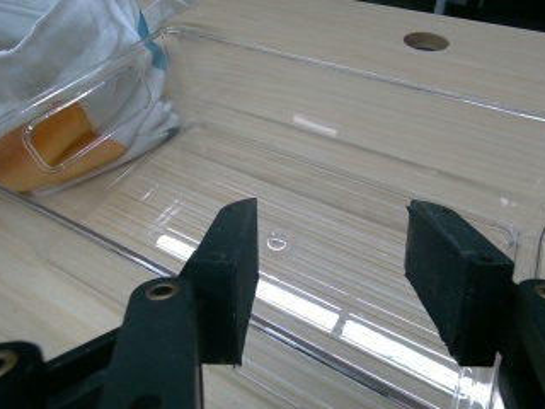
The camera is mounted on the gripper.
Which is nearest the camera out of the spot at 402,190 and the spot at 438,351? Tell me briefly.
The spot at 438,351.
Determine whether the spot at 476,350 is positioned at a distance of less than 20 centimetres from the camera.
yes
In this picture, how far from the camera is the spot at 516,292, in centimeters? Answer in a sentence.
The camera is 6.6 centimetres from the spot at 516,292.
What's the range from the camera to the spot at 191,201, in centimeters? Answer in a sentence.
The camera is 25.3 centimetres from the spot at 191,201.
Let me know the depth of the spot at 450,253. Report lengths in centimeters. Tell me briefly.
About 7.6 centimetres.
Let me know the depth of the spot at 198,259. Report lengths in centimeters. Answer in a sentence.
I'd estimate 7.3 centimetres.
